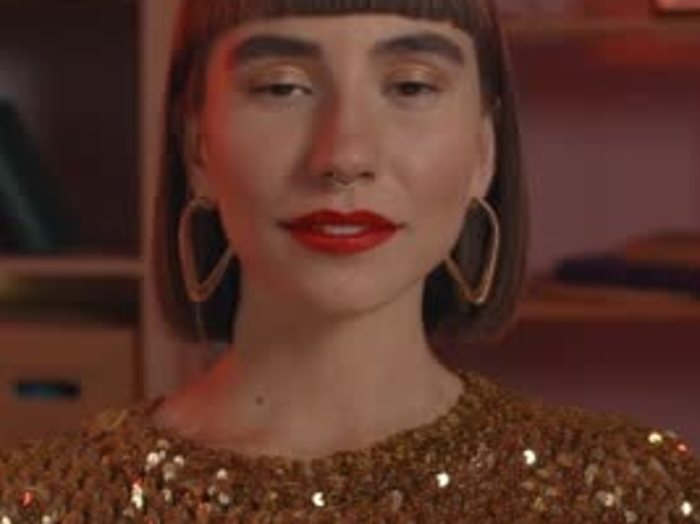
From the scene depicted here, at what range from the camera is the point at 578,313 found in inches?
90.4

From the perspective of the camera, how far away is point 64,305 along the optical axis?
265 centimetres

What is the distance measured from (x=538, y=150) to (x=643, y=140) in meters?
0.16

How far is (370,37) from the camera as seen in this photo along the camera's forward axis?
3.27 feet

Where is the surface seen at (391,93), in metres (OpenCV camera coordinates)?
(0.02, -0.10, 1.01)

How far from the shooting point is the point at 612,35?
8.17 feet

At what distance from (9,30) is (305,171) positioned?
179cm

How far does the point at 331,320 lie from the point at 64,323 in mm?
1408

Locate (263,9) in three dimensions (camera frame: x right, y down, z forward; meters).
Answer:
(-0.05, -0.14, 1.01)

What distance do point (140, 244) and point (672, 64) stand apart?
83 centimetres

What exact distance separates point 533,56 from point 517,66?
3 cm

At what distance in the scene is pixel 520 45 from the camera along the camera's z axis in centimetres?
262

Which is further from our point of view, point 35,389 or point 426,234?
point 35,389

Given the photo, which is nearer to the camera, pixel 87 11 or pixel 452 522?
pixel 452 522

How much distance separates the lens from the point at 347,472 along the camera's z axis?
3.37 ft

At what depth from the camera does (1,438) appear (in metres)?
2.36

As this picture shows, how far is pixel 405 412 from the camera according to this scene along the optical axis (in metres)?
1.06

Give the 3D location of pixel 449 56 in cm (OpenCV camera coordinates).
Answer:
(6, -12, 102)

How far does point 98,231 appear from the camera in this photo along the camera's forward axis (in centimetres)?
271

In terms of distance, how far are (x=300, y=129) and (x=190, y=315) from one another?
0.21 meters

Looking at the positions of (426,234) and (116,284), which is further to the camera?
(116,284)
